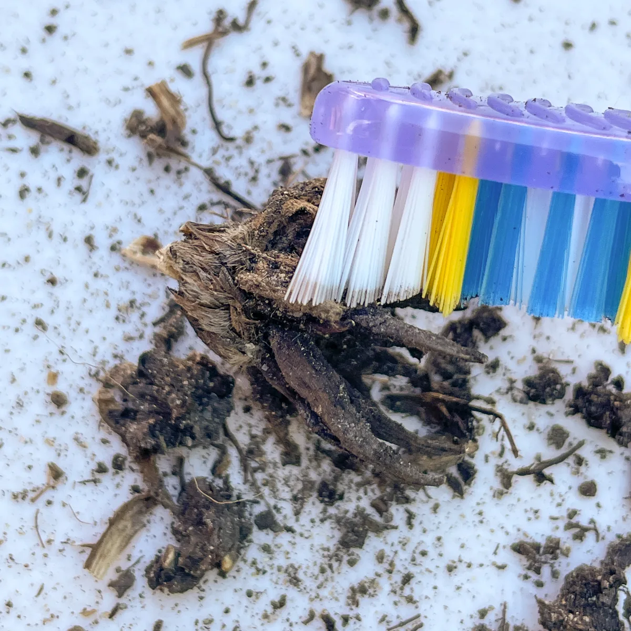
(1) Can you tell how far the fibrous husk on corm is from the camera? Report lengths in meters. Digits only.
Solution: 0.058
(2) Can you tell how far the yellow bristle near column 450, row 244 is from the camera? Report lengths in meters. Digits only.
Solution: 0.055
(3) Can you tell how far the white bristle near column 327, row 236 is from the camera? Report lengths in meters. Digits only.
Solution: 0.054
(4) Can you tell how far the dark soil crumb near column 166, row 401 is from the camera? Report lengths in meters. Digits only.
Solution: 0.065
